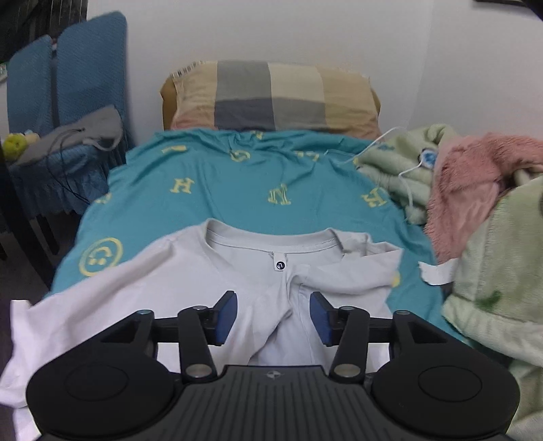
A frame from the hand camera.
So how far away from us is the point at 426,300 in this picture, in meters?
0.280 meters
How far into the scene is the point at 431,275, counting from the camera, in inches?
12.6 inches
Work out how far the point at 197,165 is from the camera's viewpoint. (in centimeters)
49.2 centimeters
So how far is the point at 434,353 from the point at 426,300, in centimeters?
27.1 centimeters
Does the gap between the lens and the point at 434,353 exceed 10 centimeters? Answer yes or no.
no
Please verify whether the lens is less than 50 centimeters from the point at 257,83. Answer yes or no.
no
